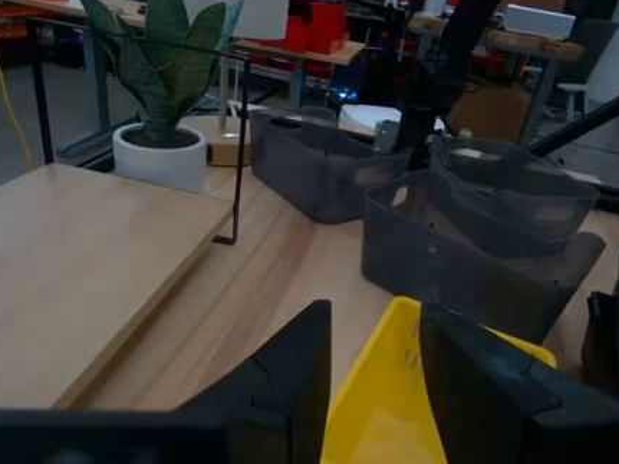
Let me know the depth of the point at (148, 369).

~326 mm

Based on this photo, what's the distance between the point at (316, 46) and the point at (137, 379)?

~2169 mm

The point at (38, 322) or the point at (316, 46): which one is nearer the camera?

the point at (38, 322)

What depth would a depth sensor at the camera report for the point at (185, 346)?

~350 mm

